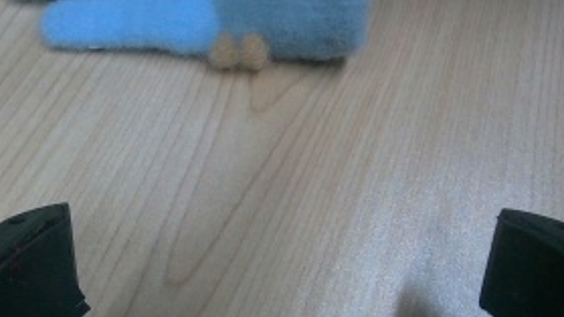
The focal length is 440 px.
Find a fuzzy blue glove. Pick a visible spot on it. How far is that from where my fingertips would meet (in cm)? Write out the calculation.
Where the fingertips would meet: at (276, 239), depth: about 11.4 cm
Fuzzy blue glove: at (243, 15), depth: about 13.2 cm
Ahead = object depth - fingertip depth = 13.2 - 11.4 = 1.8 cm
Right of the fingertips: about -0.8 cm
Down from the fingertips: about -6.6 cm
Distance = sqrt(ahead^2 + right^2 + down^2) = sqrt(1.8^2 + (-0.8)^2 + (-6.6)^2) = 6.9 cm
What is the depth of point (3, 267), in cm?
6.6
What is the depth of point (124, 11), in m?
0.140
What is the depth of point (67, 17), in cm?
14.2
